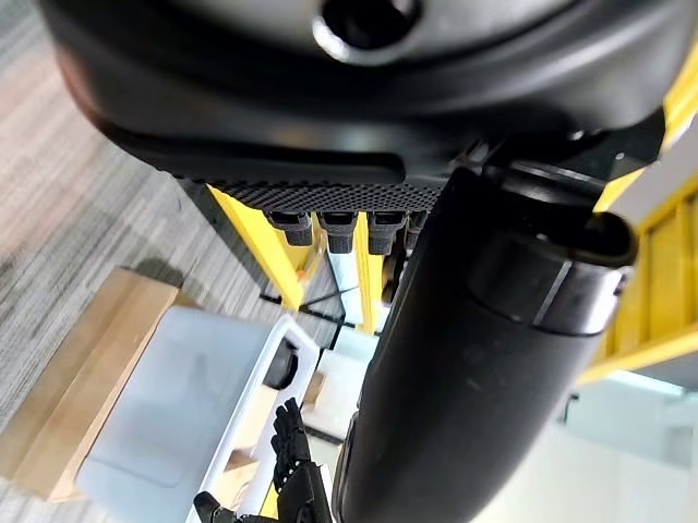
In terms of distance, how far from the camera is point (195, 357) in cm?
67.6

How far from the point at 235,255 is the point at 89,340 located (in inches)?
20.42

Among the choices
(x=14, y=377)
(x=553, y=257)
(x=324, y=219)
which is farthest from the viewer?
(x=14, y=377)

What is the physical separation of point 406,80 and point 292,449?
0.433 metres

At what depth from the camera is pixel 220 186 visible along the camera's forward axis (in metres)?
0.080

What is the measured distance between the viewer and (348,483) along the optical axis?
9.1cm

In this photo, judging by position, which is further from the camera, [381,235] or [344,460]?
[381,235]

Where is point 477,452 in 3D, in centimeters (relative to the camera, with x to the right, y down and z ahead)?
(2.2, 3.5, 6.6)

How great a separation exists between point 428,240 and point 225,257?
3.783ft

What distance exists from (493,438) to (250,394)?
64.4 centimetres

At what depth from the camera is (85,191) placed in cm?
65.6

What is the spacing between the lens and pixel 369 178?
68 mm

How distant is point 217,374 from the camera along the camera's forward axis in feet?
2.150

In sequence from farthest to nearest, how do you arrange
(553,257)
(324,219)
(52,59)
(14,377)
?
(14,377)
(52,59)
(324,219)
(553,257)

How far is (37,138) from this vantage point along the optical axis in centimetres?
55.7

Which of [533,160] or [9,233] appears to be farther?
[9,233]

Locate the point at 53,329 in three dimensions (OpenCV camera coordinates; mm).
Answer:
(-642, 111, 677)

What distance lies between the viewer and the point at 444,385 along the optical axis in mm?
62

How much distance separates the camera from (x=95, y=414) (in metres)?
0.637

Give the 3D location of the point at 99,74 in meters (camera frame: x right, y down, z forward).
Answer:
(-0.039, -0.030, 0.048)

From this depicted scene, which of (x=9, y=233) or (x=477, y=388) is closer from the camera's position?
(x=477, y=388)

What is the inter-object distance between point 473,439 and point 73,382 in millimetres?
868

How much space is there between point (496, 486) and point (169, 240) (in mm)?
983
